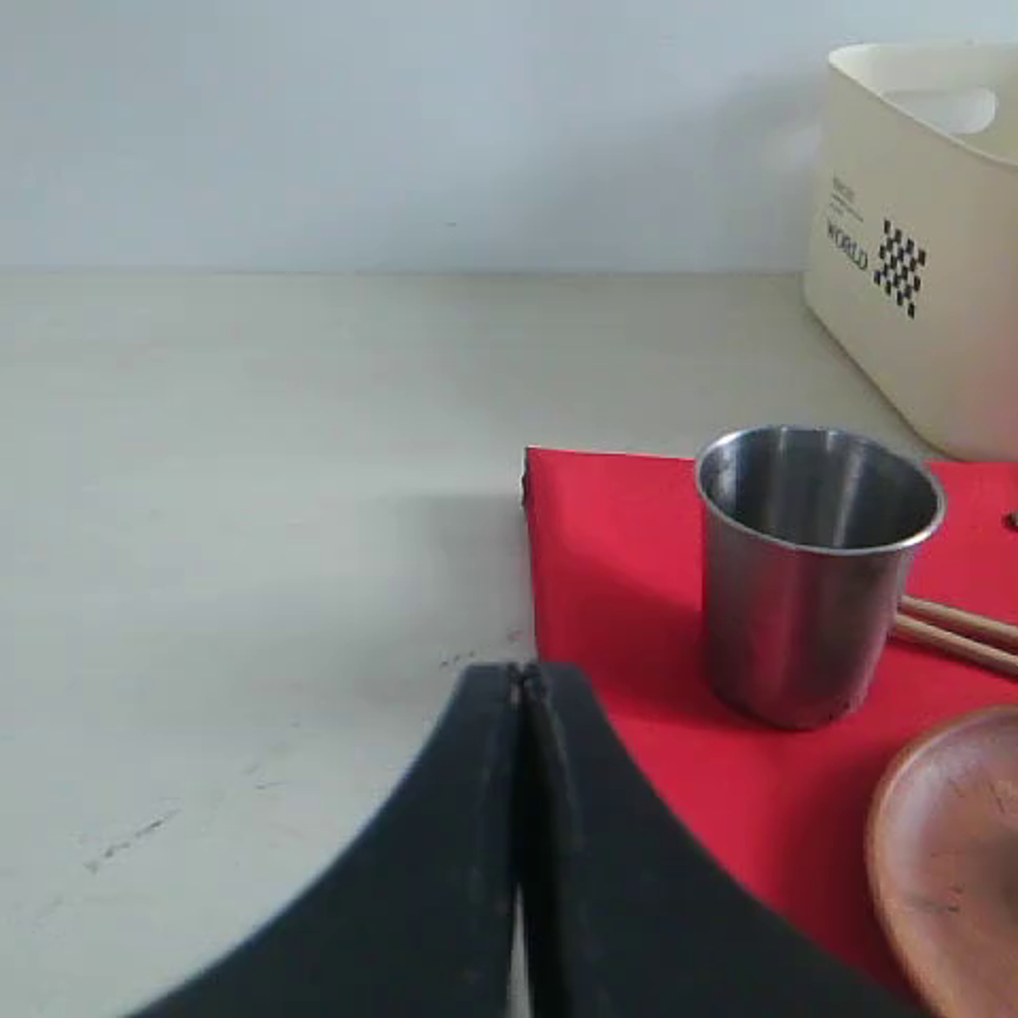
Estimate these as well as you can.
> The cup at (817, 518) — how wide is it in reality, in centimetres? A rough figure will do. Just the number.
6
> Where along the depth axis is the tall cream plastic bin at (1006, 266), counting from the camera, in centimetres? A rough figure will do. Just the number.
43
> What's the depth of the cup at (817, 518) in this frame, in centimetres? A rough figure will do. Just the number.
36
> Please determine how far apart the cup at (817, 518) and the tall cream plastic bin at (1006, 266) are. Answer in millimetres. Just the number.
157
